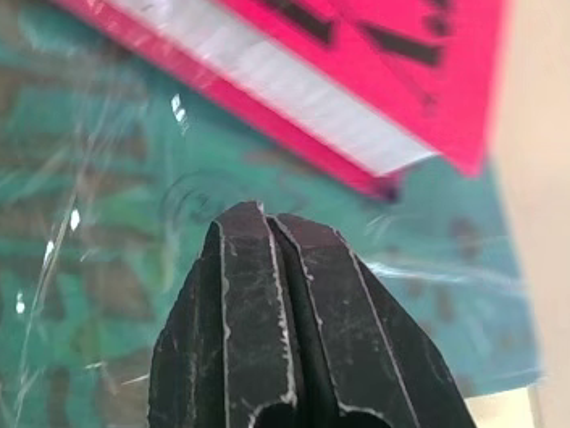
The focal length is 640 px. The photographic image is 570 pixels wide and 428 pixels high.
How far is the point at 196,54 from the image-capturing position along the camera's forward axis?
14.9 cm

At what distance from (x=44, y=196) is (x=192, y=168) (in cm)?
3.5

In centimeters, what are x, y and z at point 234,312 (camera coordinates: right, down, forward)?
(-0.5, 1.0, 6.9)

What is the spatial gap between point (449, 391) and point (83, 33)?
0.375ft

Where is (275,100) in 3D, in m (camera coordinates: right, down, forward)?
(-0.003, -0.028, 0.159)

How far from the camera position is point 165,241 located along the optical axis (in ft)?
0.470

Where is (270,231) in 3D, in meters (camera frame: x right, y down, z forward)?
(-0.002, 0.002, 0.081)

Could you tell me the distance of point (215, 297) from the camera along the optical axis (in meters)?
0.071

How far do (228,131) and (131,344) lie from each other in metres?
0.056

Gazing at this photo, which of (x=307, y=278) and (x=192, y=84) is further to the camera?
(x=192, y=84)

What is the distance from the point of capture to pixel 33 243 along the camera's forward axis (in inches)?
4.97

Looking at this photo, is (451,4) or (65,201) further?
(451,4)

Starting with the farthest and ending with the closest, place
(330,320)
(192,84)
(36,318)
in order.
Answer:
(192,84), (36,318), (330,320)

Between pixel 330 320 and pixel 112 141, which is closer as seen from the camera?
pixel 330 320

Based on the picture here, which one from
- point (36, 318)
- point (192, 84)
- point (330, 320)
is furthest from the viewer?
point (192, 84)

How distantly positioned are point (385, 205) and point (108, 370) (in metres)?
0.088

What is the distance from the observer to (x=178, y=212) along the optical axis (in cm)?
14.5

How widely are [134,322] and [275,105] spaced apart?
0.063 meters

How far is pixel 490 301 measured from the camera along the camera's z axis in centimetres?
20.6

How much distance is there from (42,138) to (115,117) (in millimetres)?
19

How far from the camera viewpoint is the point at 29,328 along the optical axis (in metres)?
0.122

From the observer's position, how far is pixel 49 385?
0.396 feet

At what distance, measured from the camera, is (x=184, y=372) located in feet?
0.211
